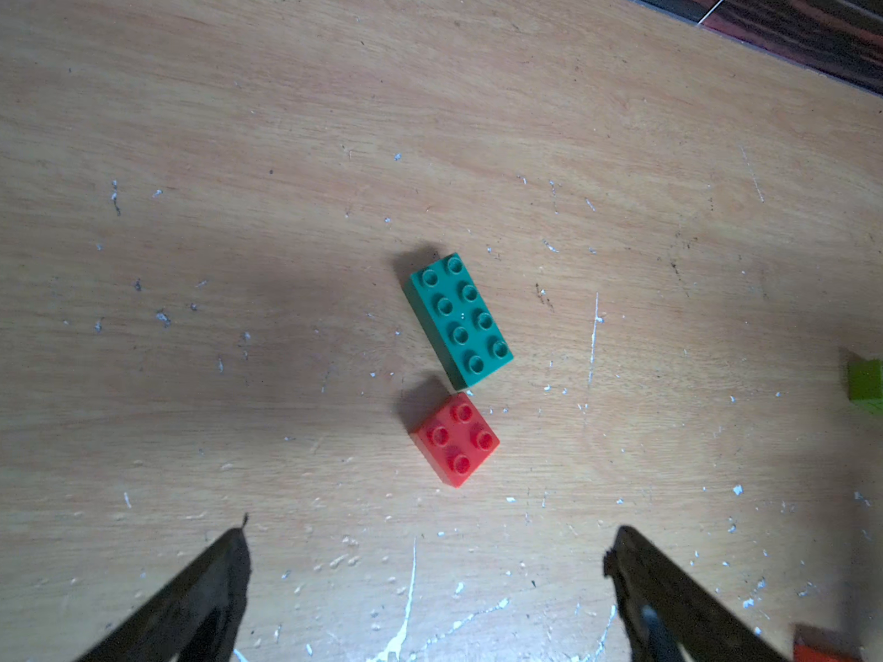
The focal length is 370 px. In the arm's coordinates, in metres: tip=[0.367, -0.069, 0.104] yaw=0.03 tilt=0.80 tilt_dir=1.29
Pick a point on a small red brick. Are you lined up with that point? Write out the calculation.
Small red brick: at (456, 439)
Going straight down, the gripper lands at: (360, 497)
Gap right in the image ≈ 0.043 m
Gap up in the image ≈ 0.026 m
Image right, in the arm's axes = (cos(yaw), sin(yaw)) = (cos(0.03), sin(0.03)) = (1.000, 0.030)
Image up, in the arm's axes = (-sin(yaw), cos(yaw)) = (-0.030, 1.000)
Move = gap right × image right + gap up × image up = 0.043 × (1.000, 0.030) + 0.026 × (-0.030, 1.000) = (0.042, 0.027) m
New position = tip + move = (0.367, -0.069) + (0.042, 0.027) = (0.409, -0.042) m
Distance to move = √(0.042² + 0.027²) = 0.050 m
Lined up (within 0.02 m)? 0.050 ≥ 0.02, so no
